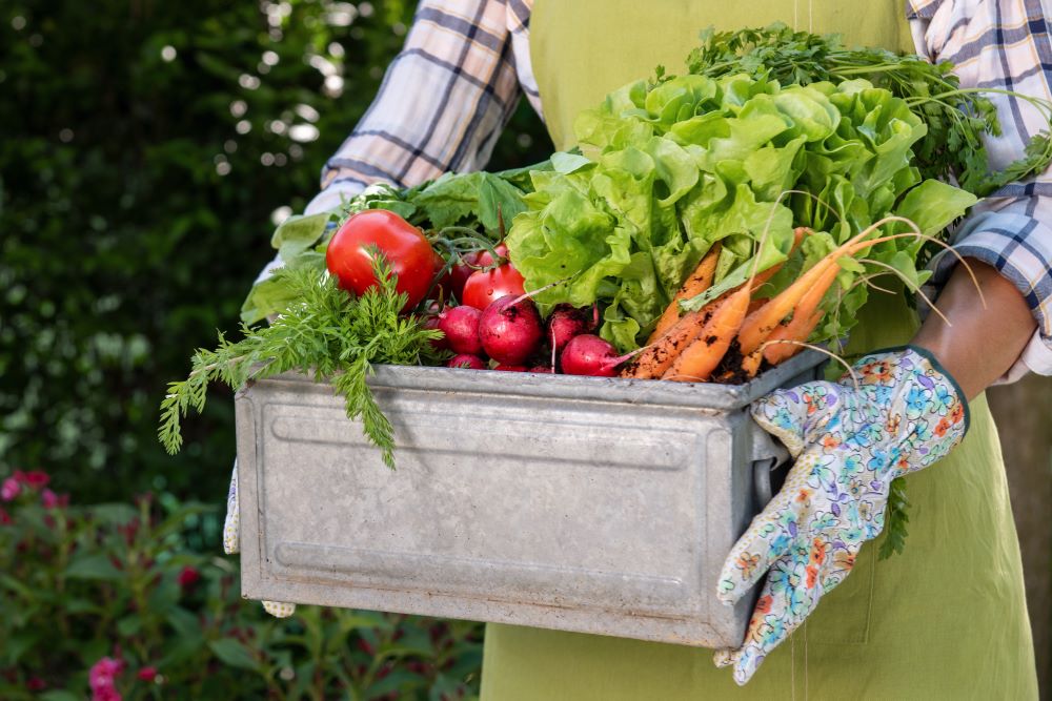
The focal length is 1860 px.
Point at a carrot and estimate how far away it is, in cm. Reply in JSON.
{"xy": [798, 291], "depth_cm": 116.3}
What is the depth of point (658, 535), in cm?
113.3
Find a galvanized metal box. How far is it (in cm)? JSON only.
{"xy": [506, 500], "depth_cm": 116.5}
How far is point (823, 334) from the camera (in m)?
1.224
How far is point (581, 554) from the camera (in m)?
1.153
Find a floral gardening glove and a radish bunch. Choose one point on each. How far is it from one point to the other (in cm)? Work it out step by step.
Floral gardening glove: at (835, 486), depth ≈ 115.2 cm
Radish bunch: at (526, 338), depth ≈ 124.0 cm
Difference across the image ≈ 21.3 cm
Depth difference = 124.0 - 115.2 = 8.8 cm
Straight-line distance = √(difference across the image² + depth difference²) = √(21.3² + 8.8²) = 23.0 cm
